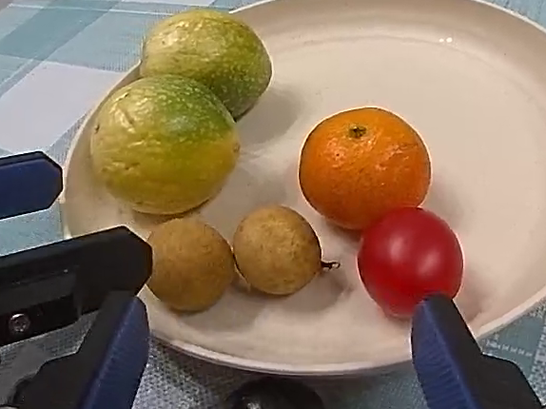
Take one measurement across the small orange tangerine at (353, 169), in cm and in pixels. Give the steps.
True span ≈ 3.9 cm
Opposite edges: (303, 194), (421, 138)
Apparent span = √((421 − 303)² + (194 − 138)²) = 131 px
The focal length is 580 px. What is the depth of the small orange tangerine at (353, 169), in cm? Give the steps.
Depth = focal length × true span / apparent span = 580 × 3.9 / 131 = 17.3 cm
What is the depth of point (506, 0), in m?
0.294
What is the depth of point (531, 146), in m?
0.199
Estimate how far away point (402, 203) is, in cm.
17.0
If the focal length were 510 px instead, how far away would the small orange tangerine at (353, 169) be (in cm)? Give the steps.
Depth = focal length × true span / apparent span = 510 × 3.9 / 131 = 15.2 cm
